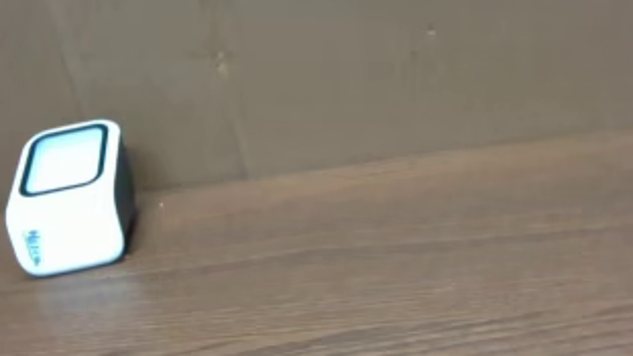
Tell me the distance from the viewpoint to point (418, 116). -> 615 mm.
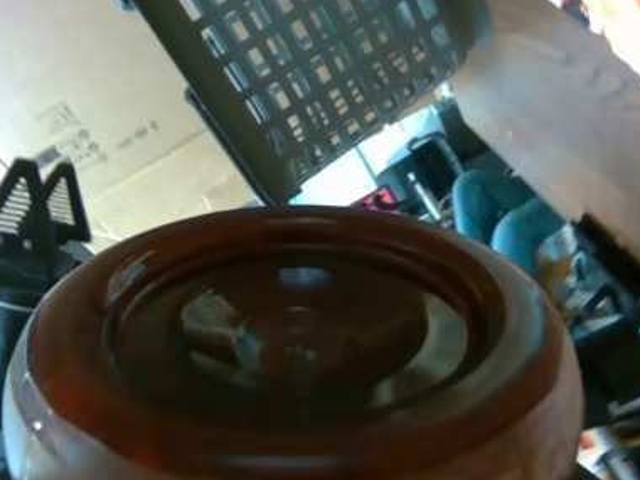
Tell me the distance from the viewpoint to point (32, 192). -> 414 mm.
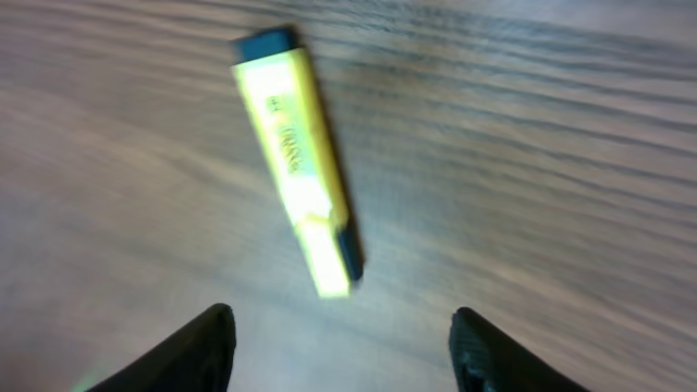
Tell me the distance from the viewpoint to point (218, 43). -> 140 mm.
